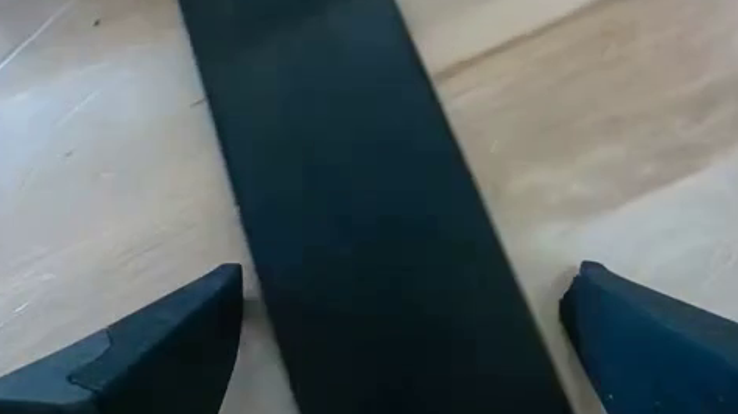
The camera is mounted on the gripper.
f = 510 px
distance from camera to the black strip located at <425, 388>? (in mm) About 100mm
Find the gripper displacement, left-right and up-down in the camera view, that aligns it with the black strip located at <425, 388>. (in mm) 4mm right, 14mm down
